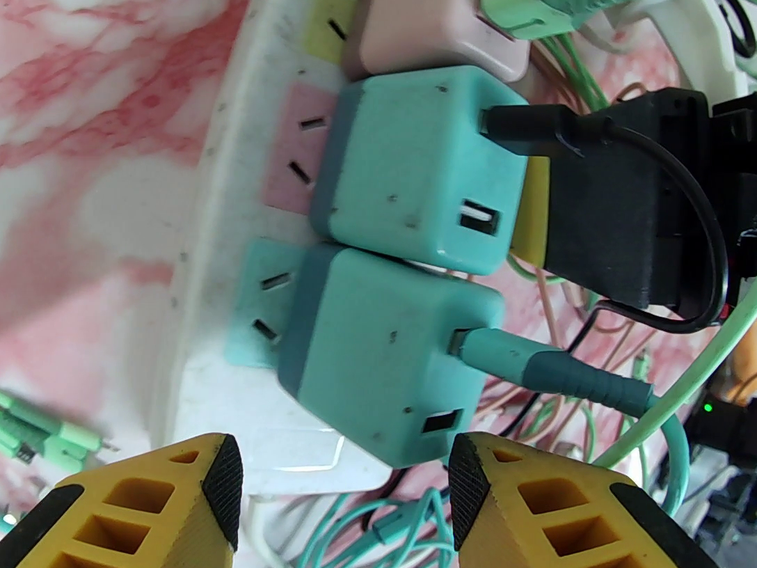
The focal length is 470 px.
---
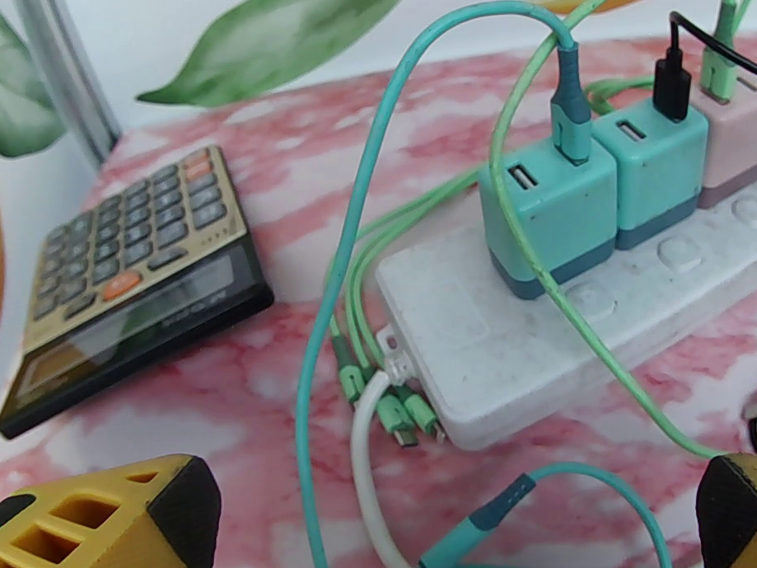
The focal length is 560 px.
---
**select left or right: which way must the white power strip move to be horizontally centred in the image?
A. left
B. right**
A

